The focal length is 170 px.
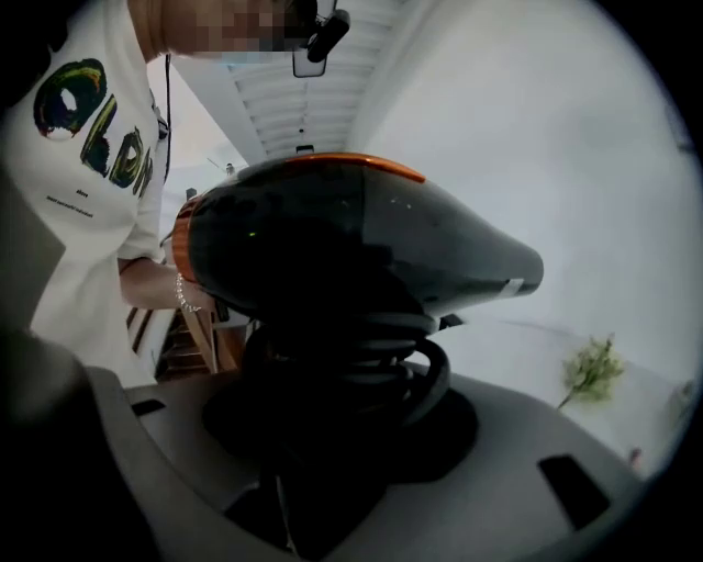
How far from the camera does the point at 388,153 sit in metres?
1.16

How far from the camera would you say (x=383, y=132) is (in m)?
1.12

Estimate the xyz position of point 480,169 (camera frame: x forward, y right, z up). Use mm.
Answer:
(525, 556, 463)

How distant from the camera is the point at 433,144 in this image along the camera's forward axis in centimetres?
71.9

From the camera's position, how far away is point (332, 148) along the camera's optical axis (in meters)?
2.20

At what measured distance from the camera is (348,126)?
5.683 ft

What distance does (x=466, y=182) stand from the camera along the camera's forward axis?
0.62m

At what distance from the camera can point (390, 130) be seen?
3.361ft

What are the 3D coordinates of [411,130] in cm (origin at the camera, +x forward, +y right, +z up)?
(82.7, 39.5, 95.8)

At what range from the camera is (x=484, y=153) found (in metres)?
0.47

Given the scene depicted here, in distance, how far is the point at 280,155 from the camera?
79.21 inches

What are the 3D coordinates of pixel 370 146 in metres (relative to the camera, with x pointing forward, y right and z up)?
(1.403, 0.205, 1.316)
